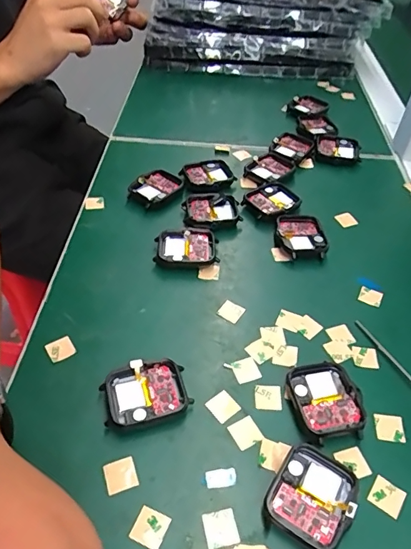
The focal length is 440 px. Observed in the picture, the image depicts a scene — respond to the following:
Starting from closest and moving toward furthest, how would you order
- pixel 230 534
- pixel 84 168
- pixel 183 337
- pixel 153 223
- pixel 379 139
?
pixel 230 534, pixel 183 337, pixel 153 223, pixel 379 139, pixel 84 168

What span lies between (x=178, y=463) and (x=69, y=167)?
632 millimetres

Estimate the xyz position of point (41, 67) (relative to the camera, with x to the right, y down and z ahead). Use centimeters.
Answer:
(-19.5, -24.6, 52.0)

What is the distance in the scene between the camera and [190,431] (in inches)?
9.60

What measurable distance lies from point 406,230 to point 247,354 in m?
0.190

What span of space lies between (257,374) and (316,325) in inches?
2.31

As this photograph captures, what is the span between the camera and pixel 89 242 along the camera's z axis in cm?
34.9

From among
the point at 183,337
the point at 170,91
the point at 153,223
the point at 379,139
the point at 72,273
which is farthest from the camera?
the point at 170,91

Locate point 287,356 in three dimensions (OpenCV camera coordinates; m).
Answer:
(0.052, 0.052, 0.279)

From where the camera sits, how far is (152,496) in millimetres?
218

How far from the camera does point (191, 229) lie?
349 millimetres

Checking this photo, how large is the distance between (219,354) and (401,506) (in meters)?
0.125

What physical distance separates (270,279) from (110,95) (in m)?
0.631

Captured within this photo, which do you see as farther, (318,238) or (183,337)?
(318,238)

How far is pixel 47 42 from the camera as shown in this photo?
504 mm

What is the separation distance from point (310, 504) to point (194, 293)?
154 mm

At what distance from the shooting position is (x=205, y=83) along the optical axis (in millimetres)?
574

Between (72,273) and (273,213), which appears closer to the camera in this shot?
(72,273)

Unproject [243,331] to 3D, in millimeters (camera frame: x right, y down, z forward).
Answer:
(26, 38, 293)

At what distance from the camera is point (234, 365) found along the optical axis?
27.2 centimetres

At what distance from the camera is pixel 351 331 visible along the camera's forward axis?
11.61 inches

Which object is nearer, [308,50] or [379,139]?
[379,139]

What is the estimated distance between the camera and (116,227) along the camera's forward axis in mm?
364
